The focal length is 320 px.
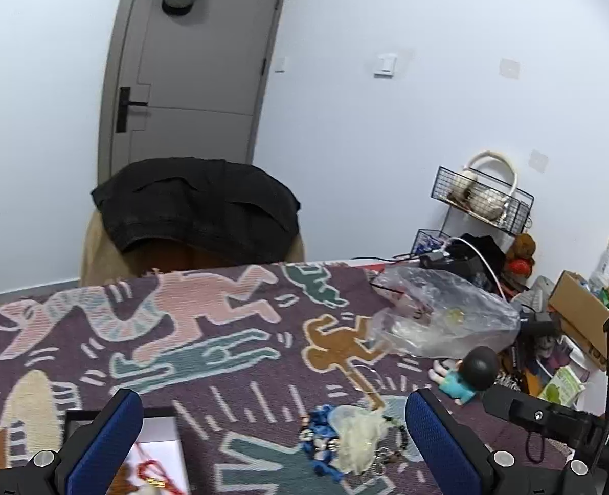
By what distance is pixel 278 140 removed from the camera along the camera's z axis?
5.291 feet

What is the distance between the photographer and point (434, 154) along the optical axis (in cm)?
95.2

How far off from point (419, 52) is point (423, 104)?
212 mm

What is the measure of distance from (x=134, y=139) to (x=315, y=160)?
898 millimetres

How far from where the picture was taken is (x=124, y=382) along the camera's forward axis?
11.38 inches

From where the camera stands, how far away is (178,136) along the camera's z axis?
150.0cm

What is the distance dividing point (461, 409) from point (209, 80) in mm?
1724

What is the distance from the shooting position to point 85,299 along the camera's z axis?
36.8cm

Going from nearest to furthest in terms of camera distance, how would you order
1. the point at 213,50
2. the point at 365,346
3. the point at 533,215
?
the point at 365,346 → the point at 533,215 → the point at 213,50

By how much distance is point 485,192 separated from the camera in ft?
2.404

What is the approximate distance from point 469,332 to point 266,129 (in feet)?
5.133

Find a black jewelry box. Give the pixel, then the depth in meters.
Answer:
(167, 455), 0.225 meters

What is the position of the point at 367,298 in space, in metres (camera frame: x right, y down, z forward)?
(0.125, 0.097, 0.602)

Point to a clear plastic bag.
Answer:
(438, 317)

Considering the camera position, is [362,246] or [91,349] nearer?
[91,349]

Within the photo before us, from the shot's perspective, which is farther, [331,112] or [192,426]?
[331,112]

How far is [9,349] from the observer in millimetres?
258

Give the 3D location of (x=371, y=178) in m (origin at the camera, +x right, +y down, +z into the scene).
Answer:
(0.257, -0.268, 1.171)

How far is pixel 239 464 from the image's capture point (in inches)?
9.48
